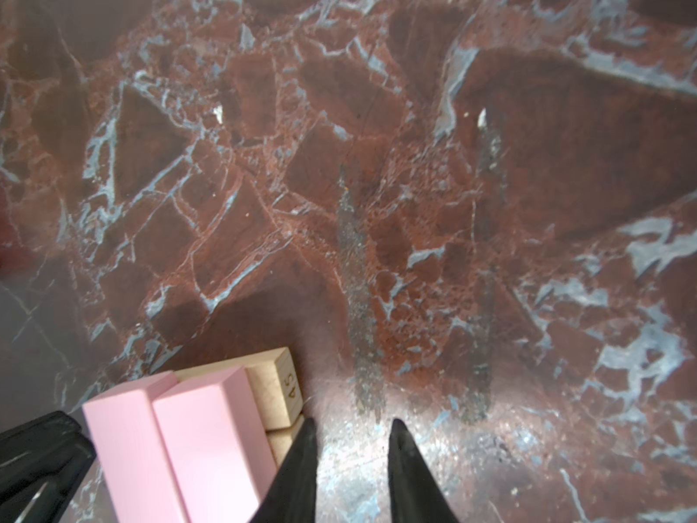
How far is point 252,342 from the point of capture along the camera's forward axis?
127 mm

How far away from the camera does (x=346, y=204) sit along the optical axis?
11.6cm

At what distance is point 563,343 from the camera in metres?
0.105

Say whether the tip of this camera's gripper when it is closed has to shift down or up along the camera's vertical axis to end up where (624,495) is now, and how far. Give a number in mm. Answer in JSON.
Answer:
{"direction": "down", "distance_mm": 27}

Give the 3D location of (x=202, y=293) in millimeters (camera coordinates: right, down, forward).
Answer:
(-64, 13, 130)

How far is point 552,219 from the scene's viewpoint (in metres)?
0.102

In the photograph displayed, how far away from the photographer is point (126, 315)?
139mm

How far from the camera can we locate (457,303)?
0.110 metres

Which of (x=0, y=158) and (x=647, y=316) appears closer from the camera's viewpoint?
(x=647, y=316)

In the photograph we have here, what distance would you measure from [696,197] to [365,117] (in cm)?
11.2

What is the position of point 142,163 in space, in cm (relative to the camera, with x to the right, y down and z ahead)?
(-9.1, -4.1, 13.1)

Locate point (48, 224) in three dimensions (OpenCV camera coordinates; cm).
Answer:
(-14.5, -1.7, 14.4)

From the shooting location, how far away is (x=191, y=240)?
130mm

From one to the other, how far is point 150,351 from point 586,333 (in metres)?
0.180

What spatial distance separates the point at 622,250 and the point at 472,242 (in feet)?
0.159

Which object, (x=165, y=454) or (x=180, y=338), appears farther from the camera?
(x=180, y=338)

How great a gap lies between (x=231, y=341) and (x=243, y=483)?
0.050 m

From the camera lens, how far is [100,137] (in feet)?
0.440

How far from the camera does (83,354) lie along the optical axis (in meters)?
0.146

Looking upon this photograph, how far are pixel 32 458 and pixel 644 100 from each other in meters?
0.244

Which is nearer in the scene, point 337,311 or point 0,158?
point 337,311

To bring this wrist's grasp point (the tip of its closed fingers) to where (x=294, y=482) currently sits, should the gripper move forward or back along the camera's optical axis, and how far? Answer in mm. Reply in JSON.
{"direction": "back", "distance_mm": 26}

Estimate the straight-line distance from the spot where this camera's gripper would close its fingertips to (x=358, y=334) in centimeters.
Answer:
3.4

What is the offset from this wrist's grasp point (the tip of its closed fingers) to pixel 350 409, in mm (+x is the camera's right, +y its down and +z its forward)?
(1, 6, 27)

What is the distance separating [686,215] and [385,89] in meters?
0.107
